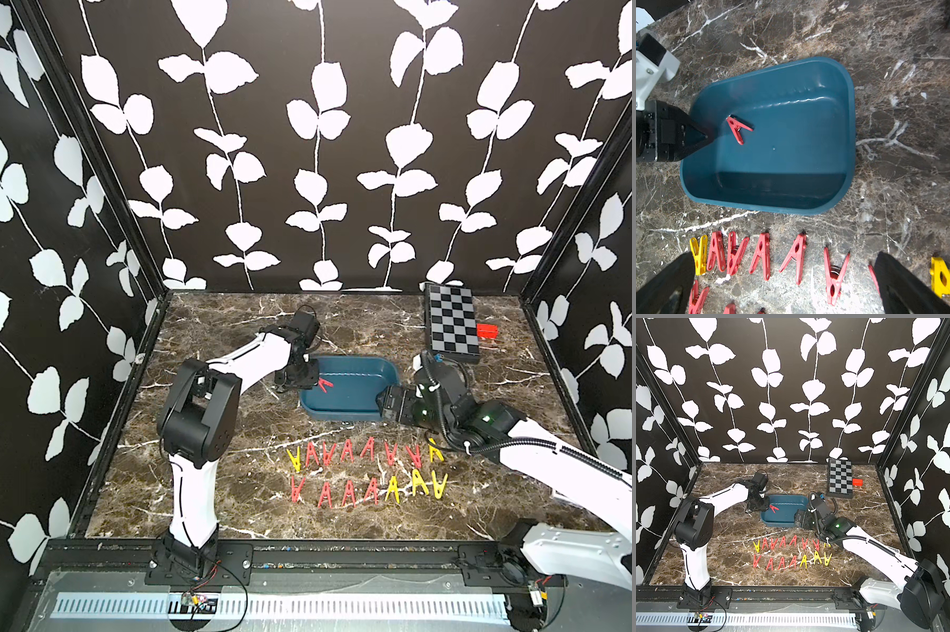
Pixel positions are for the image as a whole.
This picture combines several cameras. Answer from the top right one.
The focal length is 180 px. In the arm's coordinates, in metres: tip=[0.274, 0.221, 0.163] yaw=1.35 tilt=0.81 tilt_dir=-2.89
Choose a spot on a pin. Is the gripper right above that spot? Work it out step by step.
Pin: pixel (737, 128)
Going straight down, the gripper lands at: (838, 227)
Error right in the picture ~ -0.153 m
Error up in the picture ~ 0.143 m
Picture right, in the arm's axes = (cos(yaw), sin(yaw)) = (cos(1.35), sin(1.35)) = (0.219, 0.976)
Picture up, in the arm's axes = (-sin(yaw), cos(yaw)) = (-0.976, 0.219)
Move = error right * picture right + error up * picture up = -0.153 * (0.219, 0.976) + 0.143 * (-0.976, 0.219) = (-0.173, -0.118) m
Goal = tip + move = (0.274, 0.221) + (-0.173, -0.118) = (0.101, 0.103) m
Length of the move = sqrt((-0.173)**2 + (-0.118)**2) = 0.209 m
Lined up (within 0.02 m)? 0.209 >= 0.02, so no
